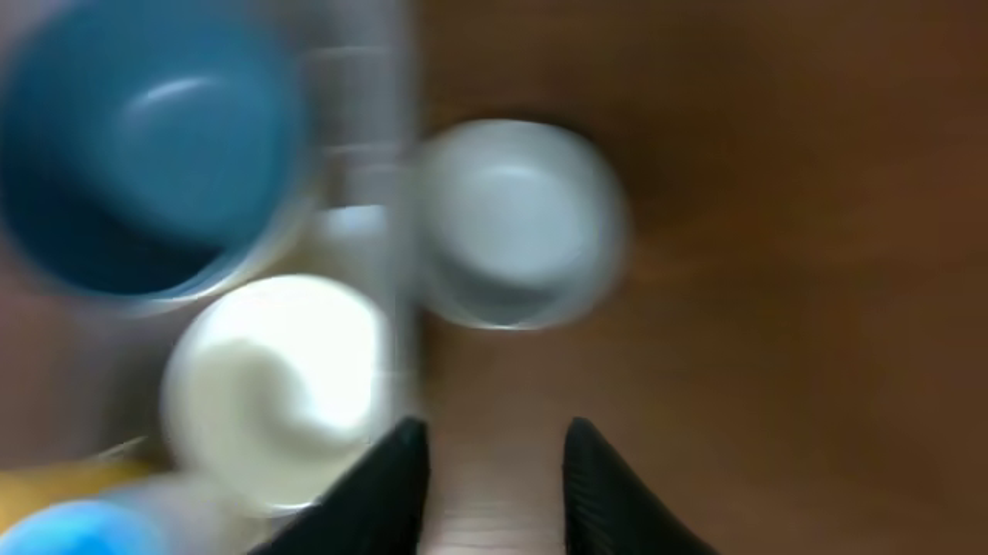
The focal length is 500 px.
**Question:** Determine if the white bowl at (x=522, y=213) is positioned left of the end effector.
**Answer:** Nope.

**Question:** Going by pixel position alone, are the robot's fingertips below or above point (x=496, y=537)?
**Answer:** Above.

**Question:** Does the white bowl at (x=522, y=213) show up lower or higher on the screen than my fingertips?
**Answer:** Higher.

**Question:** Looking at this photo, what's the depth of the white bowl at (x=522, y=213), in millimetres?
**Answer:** ~328 mm.

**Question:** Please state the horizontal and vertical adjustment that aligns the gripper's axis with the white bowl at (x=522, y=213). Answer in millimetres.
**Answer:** Right 20 mm, then down 28 mm.

